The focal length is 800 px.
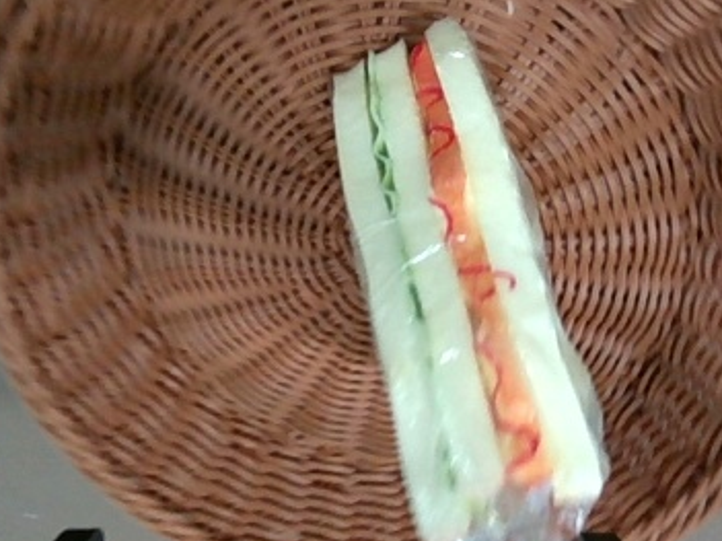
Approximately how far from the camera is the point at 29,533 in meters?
0.407

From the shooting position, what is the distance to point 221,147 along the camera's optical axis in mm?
294

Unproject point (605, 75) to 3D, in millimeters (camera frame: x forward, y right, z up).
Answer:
(264, 82, 65)

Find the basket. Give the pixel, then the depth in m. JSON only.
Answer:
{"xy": [153, 192], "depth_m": 0.306}

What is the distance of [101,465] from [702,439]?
0.225 meters

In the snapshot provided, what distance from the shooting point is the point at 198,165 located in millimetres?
298

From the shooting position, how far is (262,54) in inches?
10.92

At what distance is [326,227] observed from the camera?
30.0 centimetres

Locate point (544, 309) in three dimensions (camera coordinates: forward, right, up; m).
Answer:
(0.214, 0.050, -0.011)

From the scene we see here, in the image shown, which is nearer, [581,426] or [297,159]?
[581,426]

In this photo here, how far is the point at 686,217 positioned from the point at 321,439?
0.567 feet

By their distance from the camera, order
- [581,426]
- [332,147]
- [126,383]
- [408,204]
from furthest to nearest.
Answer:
[126,383] → [332,147] → [408,204] → [581,426]

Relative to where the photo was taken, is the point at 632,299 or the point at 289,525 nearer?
the point at 632,299

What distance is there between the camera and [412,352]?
0.220 metres

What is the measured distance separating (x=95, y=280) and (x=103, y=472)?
0.074 m

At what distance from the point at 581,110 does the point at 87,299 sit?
19.5 centimetres

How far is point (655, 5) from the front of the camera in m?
0.240

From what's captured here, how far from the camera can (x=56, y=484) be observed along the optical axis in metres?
0.390
